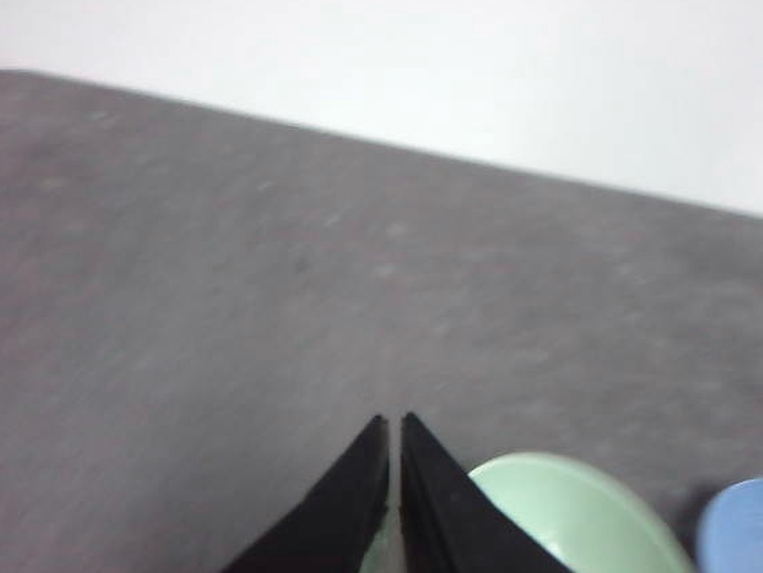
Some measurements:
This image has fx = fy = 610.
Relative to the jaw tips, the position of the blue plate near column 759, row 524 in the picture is lower.
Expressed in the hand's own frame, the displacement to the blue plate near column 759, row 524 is 24.1 centimeters right, 22.3 centimeters down and 22.4 centimeters forward.
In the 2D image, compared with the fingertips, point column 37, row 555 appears lower.
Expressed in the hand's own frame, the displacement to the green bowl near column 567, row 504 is 9.7 centimeters right, 16.9 centimeters down and 18.0 centimeters forward.
